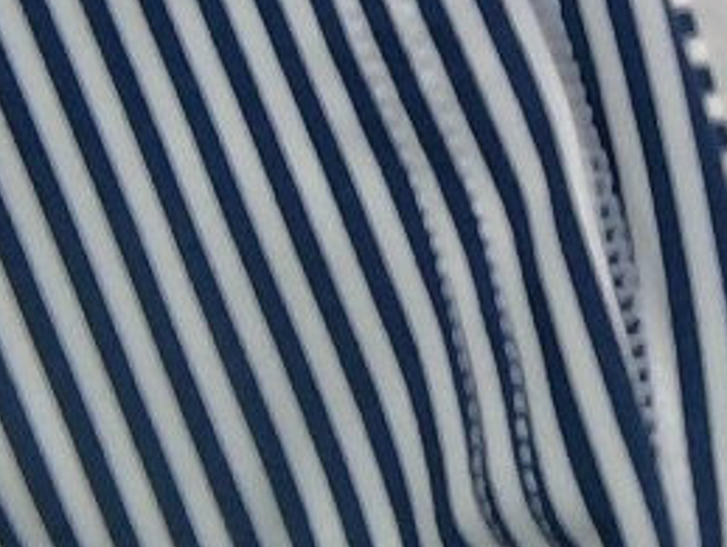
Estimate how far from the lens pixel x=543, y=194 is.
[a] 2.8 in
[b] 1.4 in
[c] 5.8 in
[c]
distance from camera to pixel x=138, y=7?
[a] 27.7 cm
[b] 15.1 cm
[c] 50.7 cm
[b]
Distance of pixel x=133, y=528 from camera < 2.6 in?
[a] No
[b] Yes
[a]
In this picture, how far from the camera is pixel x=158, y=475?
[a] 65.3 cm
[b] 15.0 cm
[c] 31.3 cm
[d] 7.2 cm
[b]
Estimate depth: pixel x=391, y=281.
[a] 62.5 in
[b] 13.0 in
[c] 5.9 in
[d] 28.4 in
[c]
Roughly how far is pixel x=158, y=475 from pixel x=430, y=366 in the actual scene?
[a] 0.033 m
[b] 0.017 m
[a]
